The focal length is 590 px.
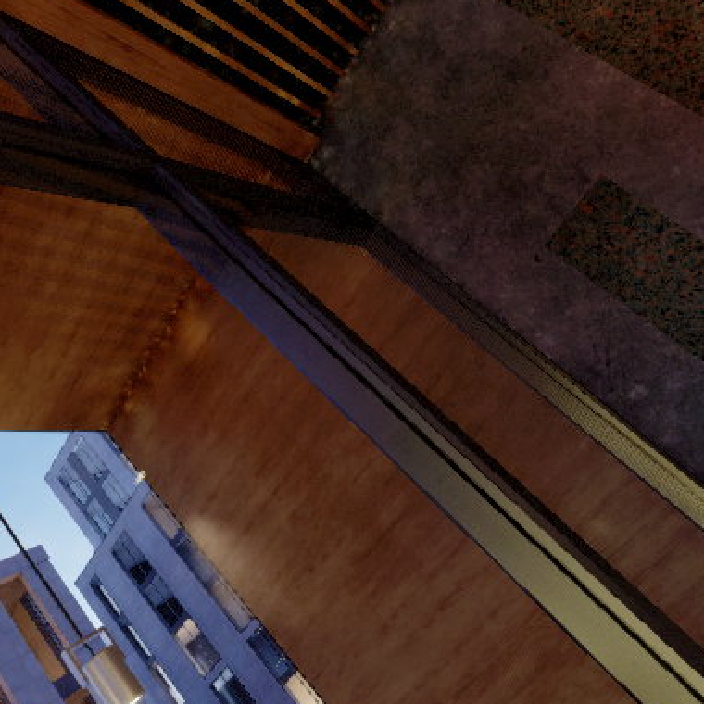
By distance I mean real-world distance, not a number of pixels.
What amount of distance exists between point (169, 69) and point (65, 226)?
1293 mm

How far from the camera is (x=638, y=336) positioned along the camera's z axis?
11.0 ft

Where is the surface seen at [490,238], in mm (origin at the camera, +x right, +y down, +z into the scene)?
(851, -715, 3653)

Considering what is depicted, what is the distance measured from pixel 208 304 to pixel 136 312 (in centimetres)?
56

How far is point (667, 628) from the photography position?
5.08 feet

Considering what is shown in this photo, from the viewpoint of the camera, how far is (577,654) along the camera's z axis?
12.0 feet

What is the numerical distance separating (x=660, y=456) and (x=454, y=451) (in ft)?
6.96

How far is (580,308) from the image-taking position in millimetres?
3463

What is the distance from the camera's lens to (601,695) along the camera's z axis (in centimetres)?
362

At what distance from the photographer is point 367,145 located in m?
3.95

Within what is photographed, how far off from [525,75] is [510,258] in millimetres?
1093

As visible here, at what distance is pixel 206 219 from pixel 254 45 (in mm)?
2009

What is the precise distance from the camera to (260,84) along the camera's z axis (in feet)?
12.1

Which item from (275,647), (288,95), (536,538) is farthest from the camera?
(275,647)

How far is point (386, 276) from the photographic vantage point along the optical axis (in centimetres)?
398

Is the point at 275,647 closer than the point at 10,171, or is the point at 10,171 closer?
the point at 10,171

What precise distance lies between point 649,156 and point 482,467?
2429 millimetres

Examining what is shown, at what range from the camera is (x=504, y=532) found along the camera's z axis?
5.50ft

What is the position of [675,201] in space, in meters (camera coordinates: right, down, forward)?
(1.74, -0.82, 3.20)

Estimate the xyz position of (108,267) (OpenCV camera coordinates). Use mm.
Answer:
(-1754, -615, 4193)

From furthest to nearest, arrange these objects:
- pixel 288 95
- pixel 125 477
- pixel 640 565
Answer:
pixel 125 477 > pixel 288 95 > pixel 640 565

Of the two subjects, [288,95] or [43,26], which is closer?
[43,26]

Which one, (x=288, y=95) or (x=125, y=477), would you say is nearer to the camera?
(x=288, y=95)
